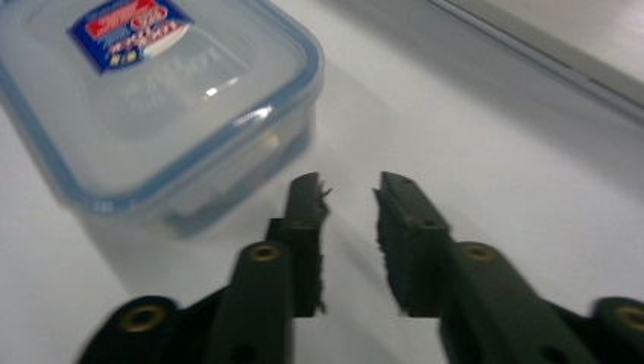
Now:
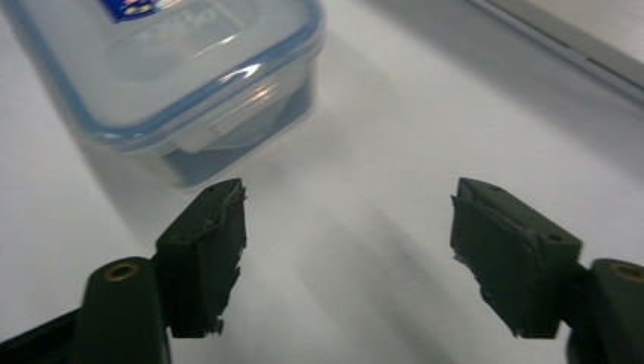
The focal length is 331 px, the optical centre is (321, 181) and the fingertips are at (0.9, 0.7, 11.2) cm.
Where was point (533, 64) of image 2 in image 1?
[535, 86]
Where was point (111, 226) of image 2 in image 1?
[107, 283]
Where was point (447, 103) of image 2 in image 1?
[447, 131]
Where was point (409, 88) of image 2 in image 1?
[407, 116]
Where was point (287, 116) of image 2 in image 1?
[287, 156]
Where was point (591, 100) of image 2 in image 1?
[596, 123]
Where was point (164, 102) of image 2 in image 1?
[158, 165]
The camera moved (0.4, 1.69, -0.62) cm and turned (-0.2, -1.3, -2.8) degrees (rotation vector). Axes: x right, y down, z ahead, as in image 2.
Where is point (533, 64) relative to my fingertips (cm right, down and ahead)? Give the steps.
In image 1: (535, 86)
Lens distortion: small
Corrected for the turn = (535, 86) rotated by (0.2, 1.3, 2.8) degrees = (551, 94)
Shift in y = 94 - 64 = 30 px
Pixels from centre = 94 - 181 = -87 px
Depth = (focal length * move down - pixels from centre * move ahead) / shift = (331 * 1.69 - (-87) * (-0.62)) / 30 = (559.39 - 53.94) / 30 = 505.45 / 30 = 16.8 cm
Right of the camera ~ 10.9 cm
Down from the camera ~ -6.0 cm
Offset = (right, down, depth) - fingertips = (10.9, -6.0, 16.8) - (0.9, 0.7, 11.2) = (10.0, -6.7, 5.6) cm
Between the fingers? no
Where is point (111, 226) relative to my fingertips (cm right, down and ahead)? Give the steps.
In image 1: (107, 283)
Lens distortion: small
Corrected for the turn = (107, 283) rotated by (0.2, 1.3, 2.8) degrees = (113, 270)
Shift in y = 270 - 226 = 44 px
Pixels from centre = 270 - 181 = 89 px
Depth = (focal length * move down - pixels from centre * move ahead) / shift = (331 * 1.69 - 89 * (-0.62)) / 44 = (559.39 - (-55.18)) / 44 = 614.57 / 44 = 14.0 cm
Right of the camera = (x - centre x) * depth / focal length = (111 - 321) * 14.0 / 331 = -8.9 cm
Down from the camera = (y - centre y) * depth / focal length = (226 - 181) * 14.0 / 331 = 1.9 cm
Offset = (right, down, depth) - fingertips = (-8.9, 1.9, 14.0) - (0.9, 0.7, 11.2) = (-9.8, 1.2, 2.8) cm
Between the fingers? no
